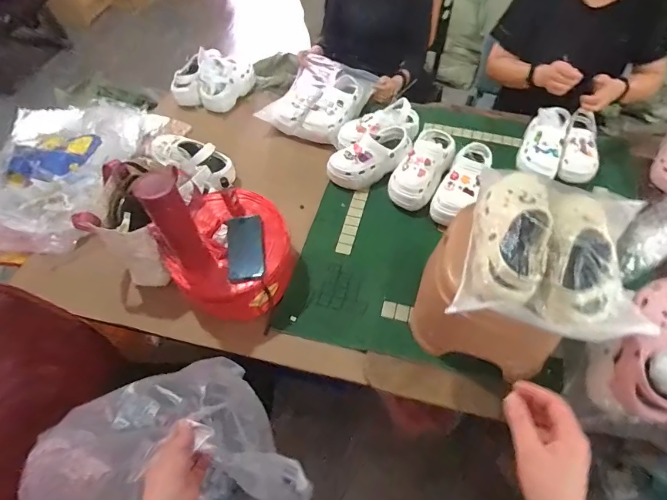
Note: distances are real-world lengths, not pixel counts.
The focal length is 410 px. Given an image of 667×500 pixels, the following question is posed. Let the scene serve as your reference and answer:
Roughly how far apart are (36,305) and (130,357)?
31.5 cm

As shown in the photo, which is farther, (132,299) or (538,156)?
(538,156)

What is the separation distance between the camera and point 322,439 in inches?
57.28

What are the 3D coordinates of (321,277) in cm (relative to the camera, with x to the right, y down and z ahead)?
(-2.7, 6.8, 100.5)

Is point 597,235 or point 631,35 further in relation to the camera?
point 631,35

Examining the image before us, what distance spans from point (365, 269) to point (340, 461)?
0.805 m

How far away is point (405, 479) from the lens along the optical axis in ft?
4.516

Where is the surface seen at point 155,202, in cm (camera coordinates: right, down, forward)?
(-31.3, -8.3, 74.6)

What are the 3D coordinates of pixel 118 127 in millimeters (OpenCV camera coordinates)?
(-613, -351, 1220)

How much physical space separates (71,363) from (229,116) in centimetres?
87.0

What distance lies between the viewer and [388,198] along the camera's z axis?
1.128m

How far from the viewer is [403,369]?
832 mm

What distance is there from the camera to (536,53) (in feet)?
4.161

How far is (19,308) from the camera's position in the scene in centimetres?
92.8

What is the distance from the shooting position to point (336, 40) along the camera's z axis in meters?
1.578

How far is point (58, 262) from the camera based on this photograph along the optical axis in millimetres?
1063

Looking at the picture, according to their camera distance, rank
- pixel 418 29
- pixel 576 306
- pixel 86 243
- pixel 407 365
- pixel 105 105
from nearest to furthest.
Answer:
pixel 576 306
pixel 407 365
pixel 86 243
pixel 105 105
pixel 418 29

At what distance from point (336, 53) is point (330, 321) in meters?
1.149

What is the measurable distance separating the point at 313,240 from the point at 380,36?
3.139 feet

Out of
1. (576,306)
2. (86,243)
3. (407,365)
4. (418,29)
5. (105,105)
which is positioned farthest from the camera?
(418,29)

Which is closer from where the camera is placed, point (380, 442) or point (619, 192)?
point (619, 192)

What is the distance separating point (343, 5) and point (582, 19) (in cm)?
81.2

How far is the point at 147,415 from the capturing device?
665mm
